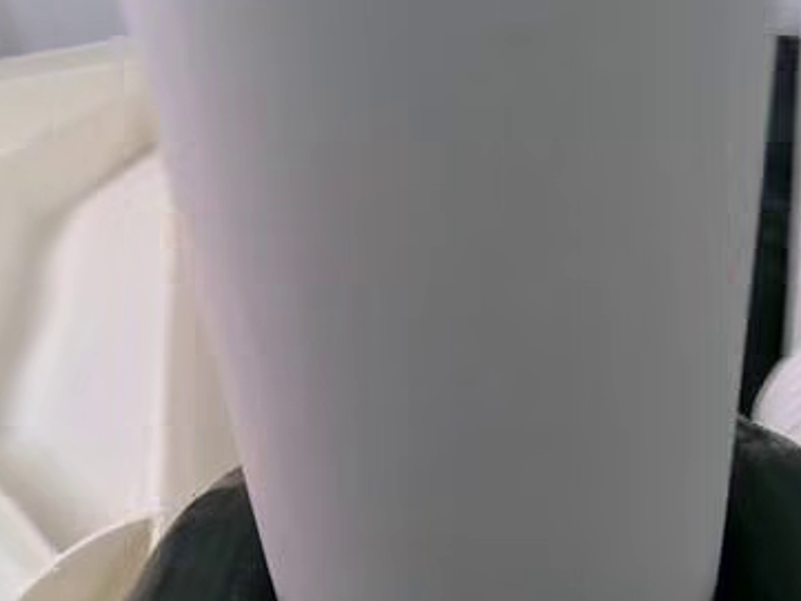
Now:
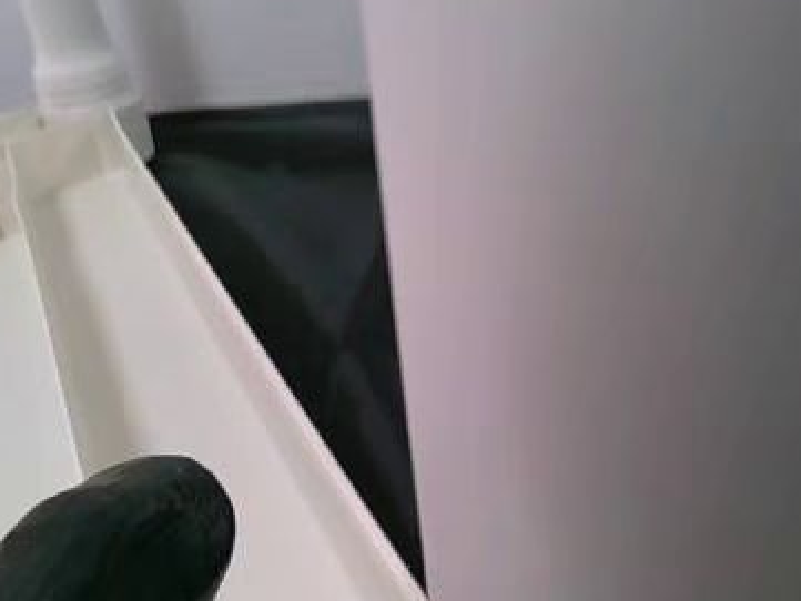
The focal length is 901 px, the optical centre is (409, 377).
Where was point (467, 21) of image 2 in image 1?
out of view
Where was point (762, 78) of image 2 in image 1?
out of view
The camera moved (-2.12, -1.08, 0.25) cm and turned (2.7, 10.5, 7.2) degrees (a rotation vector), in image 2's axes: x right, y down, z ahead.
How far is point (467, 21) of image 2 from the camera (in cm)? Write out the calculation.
In image 1: out of view, so can't triangulate
Estimated depth ≈ 4.8 cm
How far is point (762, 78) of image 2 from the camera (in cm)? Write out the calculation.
In image 1: out of view, so can't triangulate
Estimated depth ≈ 4.3 cm
